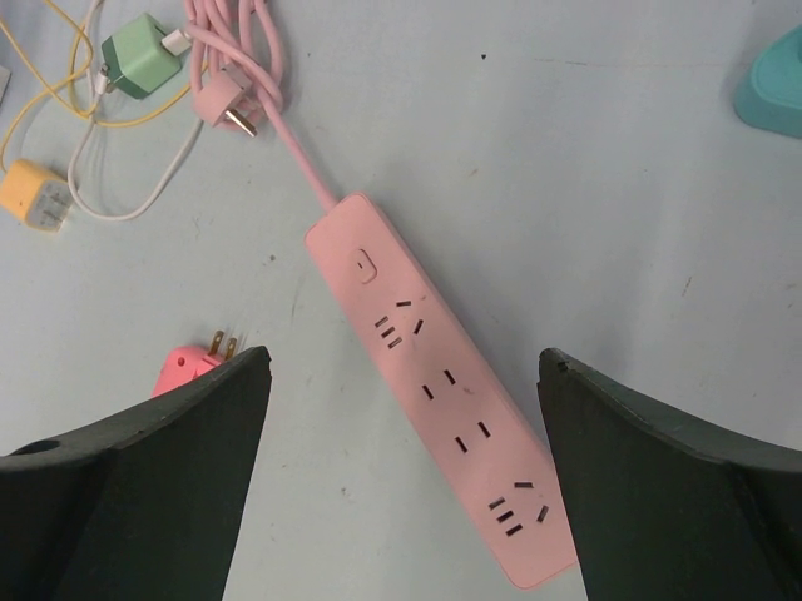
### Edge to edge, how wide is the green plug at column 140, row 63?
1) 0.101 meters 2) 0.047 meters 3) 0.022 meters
2) 0.047 meters

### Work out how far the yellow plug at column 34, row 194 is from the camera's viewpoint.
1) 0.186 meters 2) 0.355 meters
2) 0.355 meters

